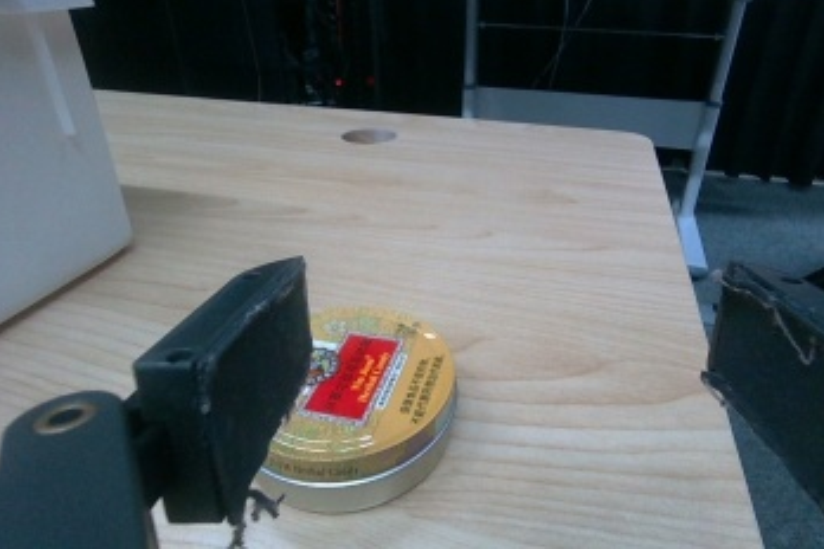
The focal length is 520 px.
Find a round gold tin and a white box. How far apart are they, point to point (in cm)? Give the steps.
Round gold tin: at (356, 448), depth ≈ 13.9 cm
White box: at (43, 218), depth ≈ 22.2 cm
Gap across the image ≈ 16.8 cm
Depth gap = 22.2 − 13.9 = 8.3 cm
Distance = √(gap across the image² + depth gap²) = √(16.8² + 8.3²) = 18.7 cm
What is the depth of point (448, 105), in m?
1.961
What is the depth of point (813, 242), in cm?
157.7
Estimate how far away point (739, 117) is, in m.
1.878
